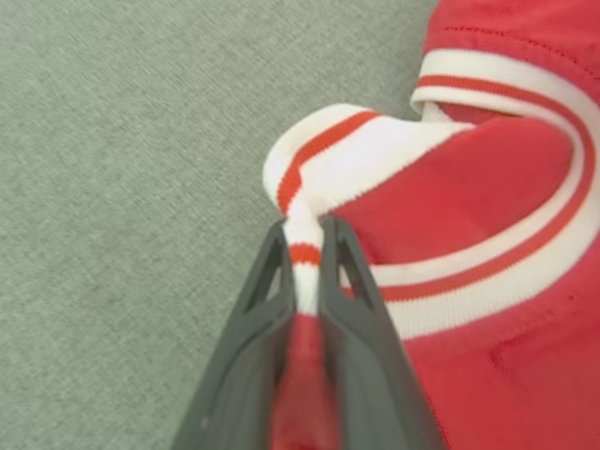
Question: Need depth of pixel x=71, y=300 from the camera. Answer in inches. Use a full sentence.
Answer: Pixel x=71, y=300 lies at roughly 6.7 inches from the camera.

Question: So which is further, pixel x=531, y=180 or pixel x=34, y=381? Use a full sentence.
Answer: Depth comparison of pixel x=531, y=180 and pixel x=34, y=381: the farther is pixel x=34, y=381.

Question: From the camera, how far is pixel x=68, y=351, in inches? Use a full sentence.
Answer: The depth of pixel x=68, y=351 is 6.5 inches.

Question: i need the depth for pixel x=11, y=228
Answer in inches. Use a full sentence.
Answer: Pixel x=11, y=228 lies at roughly 7.1 inches from the camera.

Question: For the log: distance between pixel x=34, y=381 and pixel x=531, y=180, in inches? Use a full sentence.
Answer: Going straight from pixel x=34, y=381 to pixel x=531, y=180 covers 6.5 inches.

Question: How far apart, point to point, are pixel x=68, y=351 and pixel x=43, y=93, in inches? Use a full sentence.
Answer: The Euclidean distance from pixel x=68, y=351 to pixel x=43, y=93 measures 4.1 inches.

